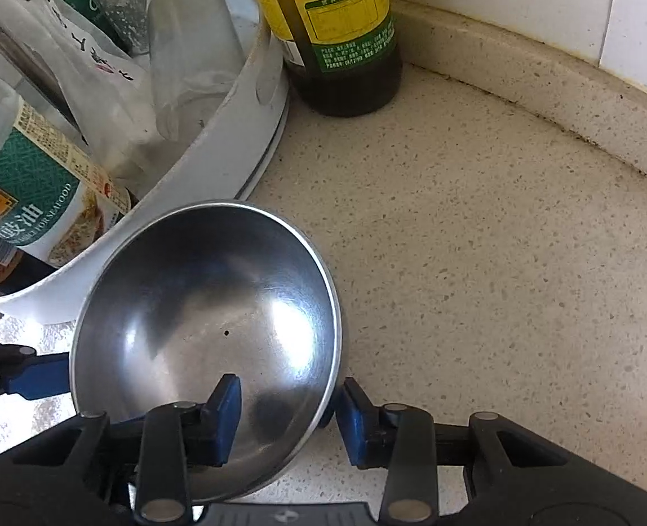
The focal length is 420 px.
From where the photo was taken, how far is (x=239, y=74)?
0.190 meters

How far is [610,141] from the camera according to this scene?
180 millimetres

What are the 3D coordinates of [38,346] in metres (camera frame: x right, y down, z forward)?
(-0.174, 0.049, 0.210)

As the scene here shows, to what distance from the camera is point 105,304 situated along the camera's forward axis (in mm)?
147

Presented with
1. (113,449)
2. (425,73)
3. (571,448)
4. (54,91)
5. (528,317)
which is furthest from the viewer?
(425,73)

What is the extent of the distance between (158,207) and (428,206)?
12.5 cm

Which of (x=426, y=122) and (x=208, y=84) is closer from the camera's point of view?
(x=208, y=84)

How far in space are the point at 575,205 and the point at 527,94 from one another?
0.224 feet

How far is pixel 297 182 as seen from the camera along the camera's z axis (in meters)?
0.224

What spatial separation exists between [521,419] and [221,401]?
0.121 metres

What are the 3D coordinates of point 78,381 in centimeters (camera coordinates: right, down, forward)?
(-8.9, 4.3, 12.9)

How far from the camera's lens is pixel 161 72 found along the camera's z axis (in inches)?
7.90

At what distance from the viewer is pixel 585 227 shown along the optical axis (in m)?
0.176

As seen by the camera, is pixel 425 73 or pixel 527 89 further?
pixel 425 73

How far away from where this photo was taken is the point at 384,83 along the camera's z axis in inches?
8.58

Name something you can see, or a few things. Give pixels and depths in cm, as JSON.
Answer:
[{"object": "white tray", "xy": [226, 145], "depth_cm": 18.8}, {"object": "shiny steel bowl", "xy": [208, 314], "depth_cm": 16.6}, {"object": "dark oil bottle", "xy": [333, 9], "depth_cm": 16.7}]

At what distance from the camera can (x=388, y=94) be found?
0.228 m

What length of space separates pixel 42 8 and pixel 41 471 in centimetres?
18.8
